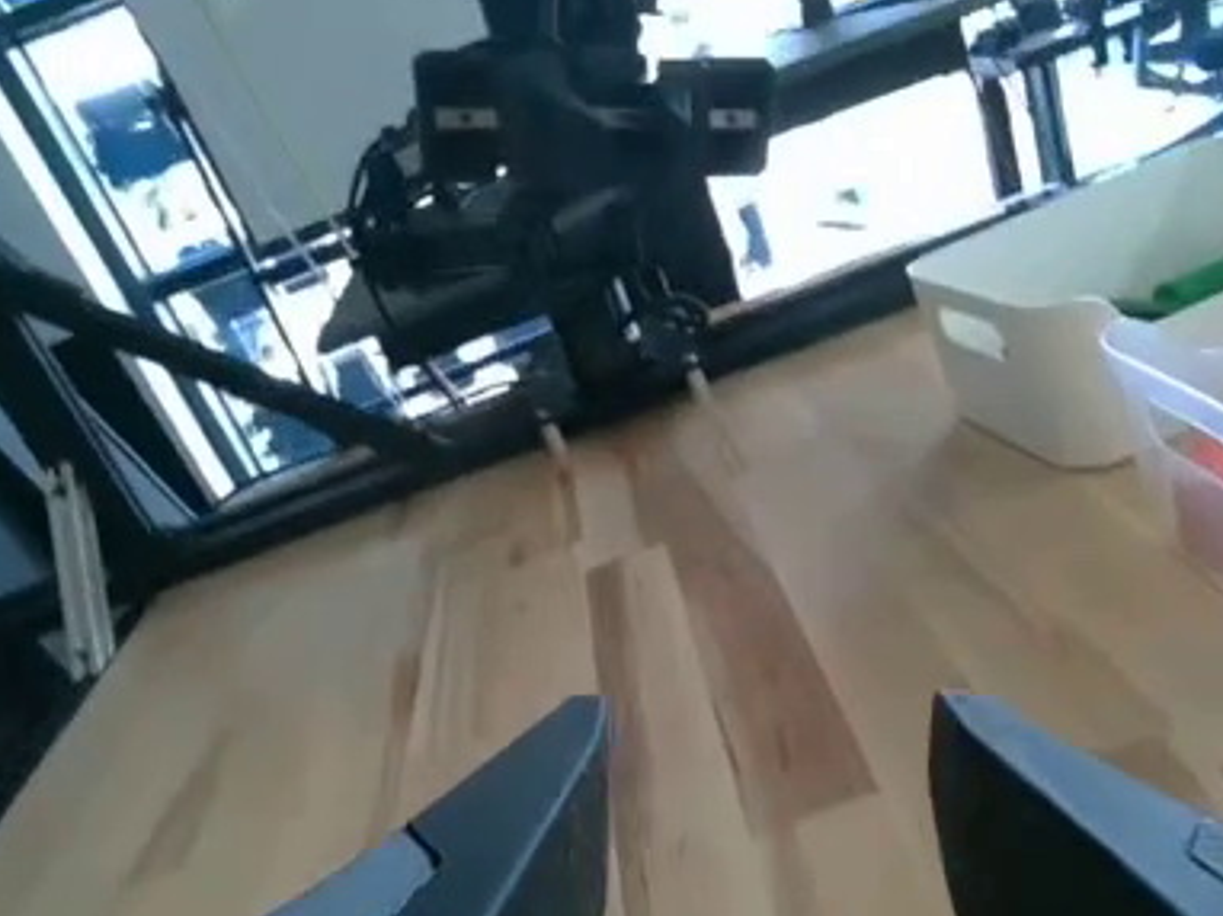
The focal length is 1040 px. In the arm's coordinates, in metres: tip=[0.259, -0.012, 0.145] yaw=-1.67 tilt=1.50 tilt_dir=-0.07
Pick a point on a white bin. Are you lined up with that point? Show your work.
White bin: at (1035, 334)
Spot straight below the gripper: below the image
Offset right in the image ≈ 0.118 m
Offset up in the image ≈ 0.344 m
Image right, in the arm's axes = (cos(yaw), sin(yaw)) = (cos(-1.67), sin(-1.67)) = (-0.099, -0.995)
Image up, in the arm's axes = (-sin(yaw), cos(yaw)) = (0.995, -0.099)
Move = offset right × image right + offset up × image up = 0.118 × (-0.099, -0.995) + 0.344 × (0.995, -0.099) = (0.331, -0.151) m
Target = tip + move = (0.259, -0.012) + (0.331, -0.151) = (0.590, -0.163) m
Distance to move = √(0.331² + (-0.151)²) = 0.364 m
Lined up (within 0.02 m)? 0.364 ≥ 0.02, so no
